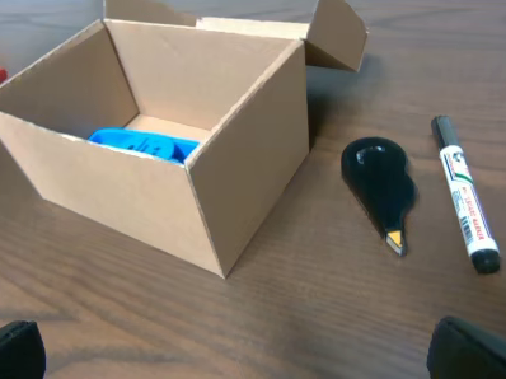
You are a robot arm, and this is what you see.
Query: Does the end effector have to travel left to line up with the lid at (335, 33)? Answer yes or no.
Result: No.
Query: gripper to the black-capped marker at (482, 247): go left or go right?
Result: To reach the black-capped marker at (482, 247), the hand has to go right.
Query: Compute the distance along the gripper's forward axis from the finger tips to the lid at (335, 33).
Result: The gripper's remaining advance to be level with the lid at (335, 33) is 249mm.
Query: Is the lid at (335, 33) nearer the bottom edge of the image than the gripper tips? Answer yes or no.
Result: No.
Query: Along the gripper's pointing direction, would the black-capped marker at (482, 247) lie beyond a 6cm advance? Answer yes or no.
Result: Yes.
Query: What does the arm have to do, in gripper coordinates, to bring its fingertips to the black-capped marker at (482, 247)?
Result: In the end effector's own frame, reaching the black-capped marker at (482, 247) takes a move of 143mm to the right, 52mm down and 132mm forward.
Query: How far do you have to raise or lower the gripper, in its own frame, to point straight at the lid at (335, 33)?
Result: The TCP, moving up or down in the gripper frame to center on the lid at (335, 33), needs to go 57mm up.
